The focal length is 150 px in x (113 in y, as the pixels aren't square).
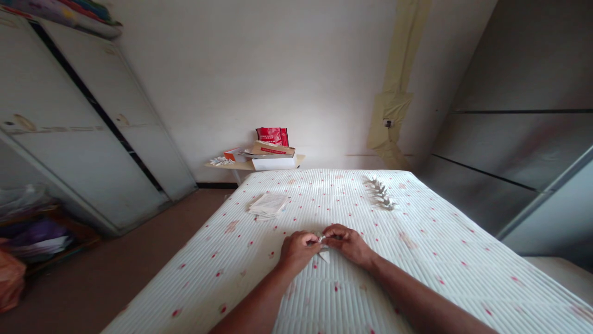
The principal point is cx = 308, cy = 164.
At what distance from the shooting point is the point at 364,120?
48.53 inches

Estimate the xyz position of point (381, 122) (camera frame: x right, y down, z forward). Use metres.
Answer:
(0.618, -0.475, 1.230)

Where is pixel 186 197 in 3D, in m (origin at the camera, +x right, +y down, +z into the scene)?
(-1.432, 0.505, 1.727)

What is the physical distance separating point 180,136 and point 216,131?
1.377 ft

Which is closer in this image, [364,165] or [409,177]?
[409,177]

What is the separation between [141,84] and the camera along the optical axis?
120.5cm

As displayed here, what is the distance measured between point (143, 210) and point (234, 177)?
2.618 ft

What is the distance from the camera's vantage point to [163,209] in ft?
4.796

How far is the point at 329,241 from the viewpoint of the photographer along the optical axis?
33.5 cm

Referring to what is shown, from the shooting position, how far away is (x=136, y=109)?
1.192 metres

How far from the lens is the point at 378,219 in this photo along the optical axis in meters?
0.448

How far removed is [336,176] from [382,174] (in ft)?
0.744

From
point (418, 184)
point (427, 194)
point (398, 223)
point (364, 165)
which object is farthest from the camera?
point (364, 165)

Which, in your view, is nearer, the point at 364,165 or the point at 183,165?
the point at 364,165

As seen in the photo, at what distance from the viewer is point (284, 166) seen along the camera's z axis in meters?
1.025

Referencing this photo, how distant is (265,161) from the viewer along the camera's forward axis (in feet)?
3.264

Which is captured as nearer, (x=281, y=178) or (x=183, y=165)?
(x=281, y=178)

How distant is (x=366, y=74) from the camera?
1.039 meters

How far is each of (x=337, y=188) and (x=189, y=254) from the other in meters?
0.529

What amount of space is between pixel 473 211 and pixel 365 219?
2.923ft

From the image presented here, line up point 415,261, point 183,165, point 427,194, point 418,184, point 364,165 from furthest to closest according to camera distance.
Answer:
point 183,165
point 364,165
point 418,184
point 427,194
point 415,261

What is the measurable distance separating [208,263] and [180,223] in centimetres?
184.7

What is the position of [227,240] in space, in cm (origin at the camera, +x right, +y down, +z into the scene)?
(-21.9, 27.4, 39.8)
